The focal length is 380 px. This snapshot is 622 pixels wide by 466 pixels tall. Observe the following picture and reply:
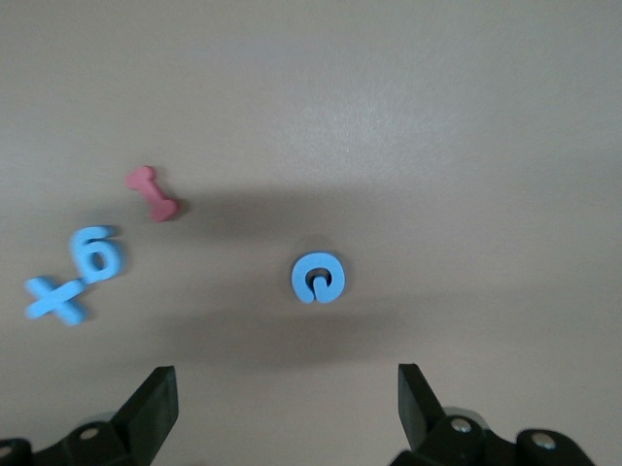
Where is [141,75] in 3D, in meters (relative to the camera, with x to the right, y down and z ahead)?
(-0.097, -0.091, 0.212)

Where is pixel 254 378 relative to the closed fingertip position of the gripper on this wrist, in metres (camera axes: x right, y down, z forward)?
(-0.028, 0.034, 0.081)

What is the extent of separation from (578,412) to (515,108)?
20.5 cm

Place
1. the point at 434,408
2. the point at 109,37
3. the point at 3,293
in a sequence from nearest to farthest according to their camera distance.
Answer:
the point at 434,408 < the point at 109,37 < the point at 3,293

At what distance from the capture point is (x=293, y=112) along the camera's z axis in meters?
0.216

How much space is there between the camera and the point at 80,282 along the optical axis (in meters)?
0.228

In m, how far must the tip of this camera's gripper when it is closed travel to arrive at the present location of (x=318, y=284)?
0.074

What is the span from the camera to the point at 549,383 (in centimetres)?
24.7

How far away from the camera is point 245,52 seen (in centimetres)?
21.0

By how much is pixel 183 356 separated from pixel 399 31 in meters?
0.236

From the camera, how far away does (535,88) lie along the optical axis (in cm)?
21.4

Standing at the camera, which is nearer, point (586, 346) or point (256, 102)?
point (256, 102)

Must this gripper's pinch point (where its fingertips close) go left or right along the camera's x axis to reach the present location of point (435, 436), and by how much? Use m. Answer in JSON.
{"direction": "right", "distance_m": 0.044}

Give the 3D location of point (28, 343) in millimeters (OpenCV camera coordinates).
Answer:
(-183, 70, 239)

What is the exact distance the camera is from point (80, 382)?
9.61 inches

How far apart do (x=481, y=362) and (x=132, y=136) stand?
0.258 meters

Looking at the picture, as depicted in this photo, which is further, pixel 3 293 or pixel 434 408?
pixel 3 293

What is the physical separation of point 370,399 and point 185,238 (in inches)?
6.26

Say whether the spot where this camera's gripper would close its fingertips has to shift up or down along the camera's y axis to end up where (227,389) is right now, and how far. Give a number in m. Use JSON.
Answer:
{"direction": "down", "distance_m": 0.042}

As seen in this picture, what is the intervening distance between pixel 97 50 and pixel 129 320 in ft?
0.527

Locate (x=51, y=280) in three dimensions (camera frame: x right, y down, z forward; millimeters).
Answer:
(-163, 28, 232)

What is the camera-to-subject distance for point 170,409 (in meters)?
0.142

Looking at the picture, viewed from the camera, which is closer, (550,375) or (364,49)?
(364,49)

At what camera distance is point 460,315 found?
23.8 cm

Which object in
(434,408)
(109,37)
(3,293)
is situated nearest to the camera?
(434,408)

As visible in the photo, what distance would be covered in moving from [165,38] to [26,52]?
7.8 centimetres

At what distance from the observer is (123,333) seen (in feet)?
0.783
